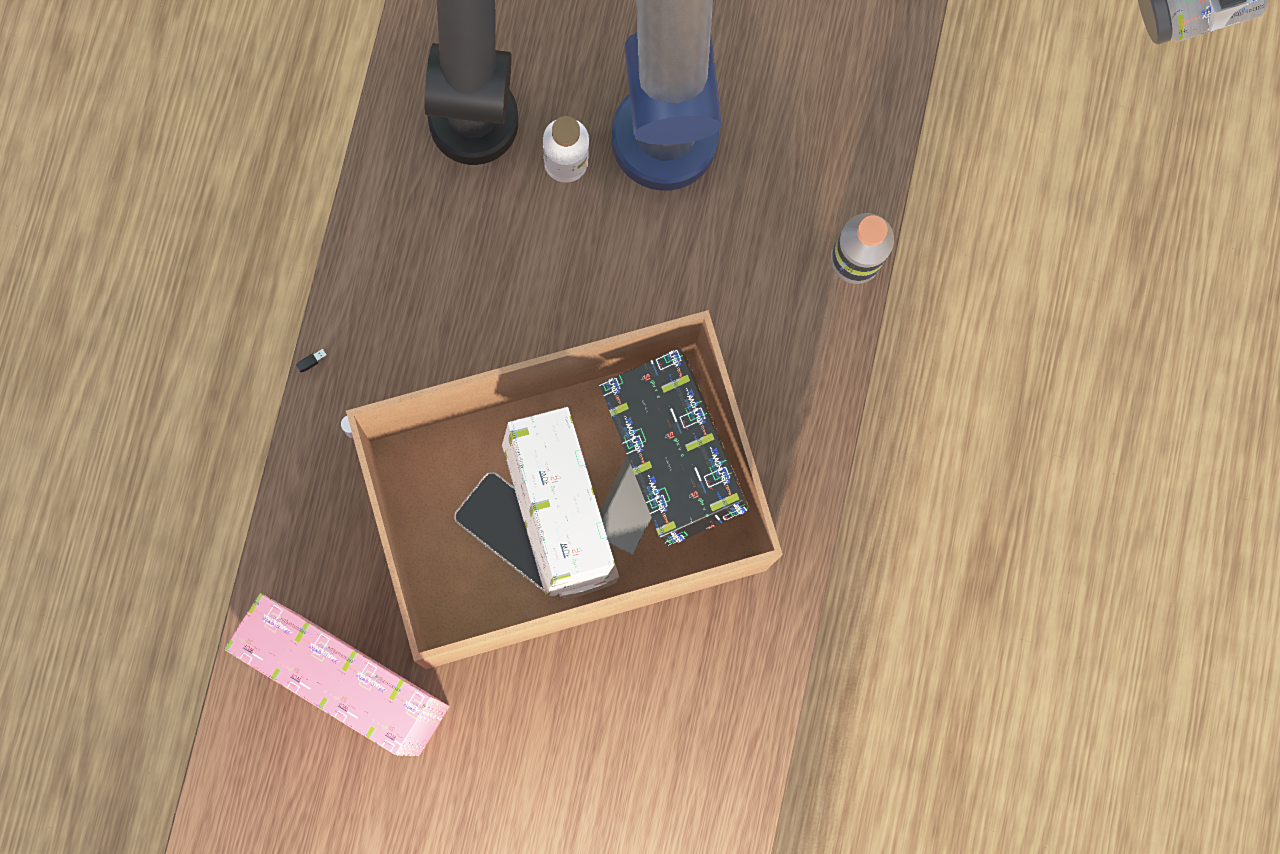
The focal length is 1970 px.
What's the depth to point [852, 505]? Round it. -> 10 feet
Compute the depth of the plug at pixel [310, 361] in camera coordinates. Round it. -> 7 feet
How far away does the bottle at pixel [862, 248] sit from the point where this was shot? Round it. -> 7 feet
